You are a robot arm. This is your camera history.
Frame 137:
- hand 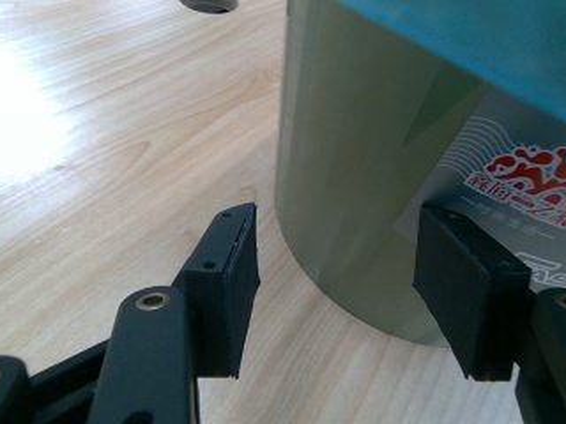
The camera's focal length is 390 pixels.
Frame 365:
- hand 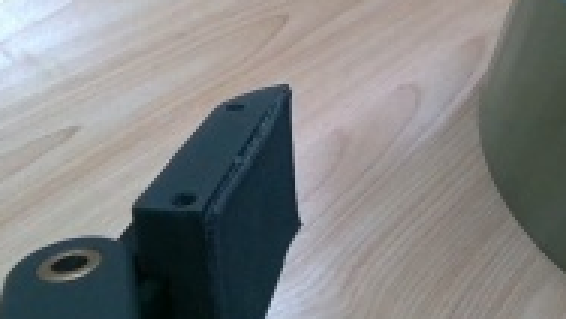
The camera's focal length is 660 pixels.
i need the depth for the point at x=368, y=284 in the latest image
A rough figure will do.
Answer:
223 millimeters.
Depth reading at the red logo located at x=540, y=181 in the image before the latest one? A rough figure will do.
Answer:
94 millimeters.
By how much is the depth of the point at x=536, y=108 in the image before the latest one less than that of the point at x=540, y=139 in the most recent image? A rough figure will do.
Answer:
128 millimeters.
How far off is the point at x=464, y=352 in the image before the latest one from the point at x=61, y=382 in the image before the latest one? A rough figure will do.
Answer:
75 millimeters.
